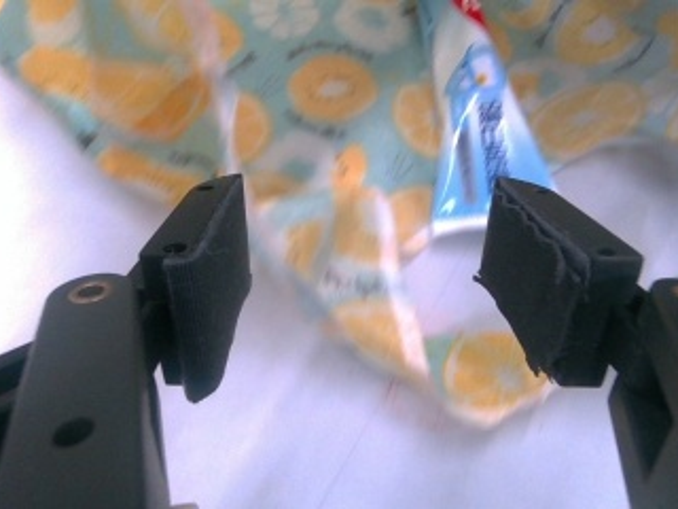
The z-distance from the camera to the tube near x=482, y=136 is 20.9cm.
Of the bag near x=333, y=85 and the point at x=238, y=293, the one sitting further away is the bag near x=333, y=85.
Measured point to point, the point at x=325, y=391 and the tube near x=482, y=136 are 13.2cm apart.
